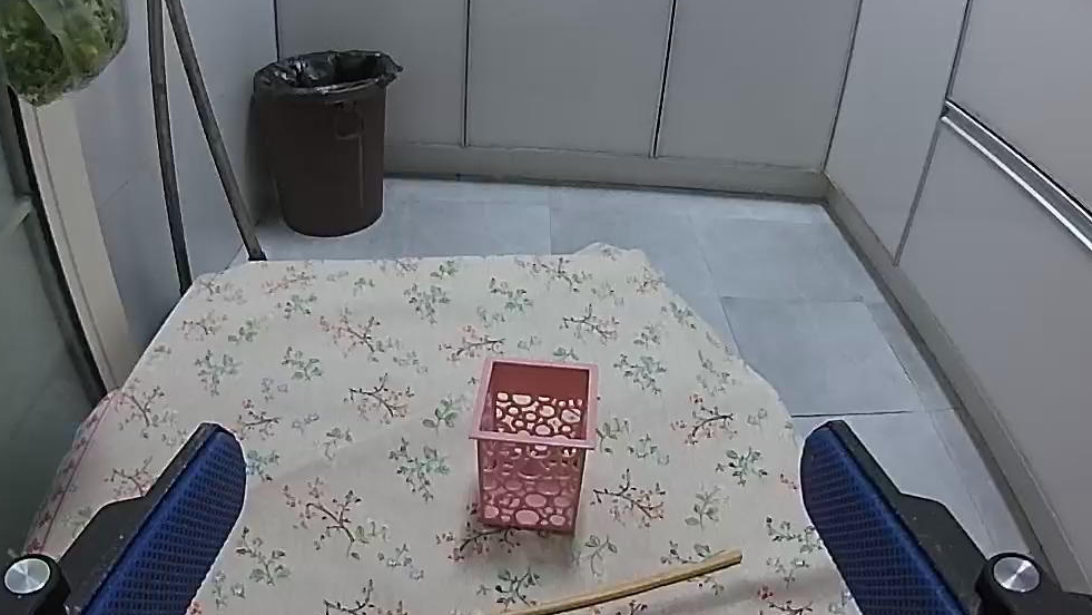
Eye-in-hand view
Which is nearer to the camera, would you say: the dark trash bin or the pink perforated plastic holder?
It looks like the pink perforated plastic holder is nearer.
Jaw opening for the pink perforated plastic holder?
roughly 71 millimeters
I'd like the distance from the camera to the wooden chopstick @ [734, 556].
Estimated at 430 millimeters.
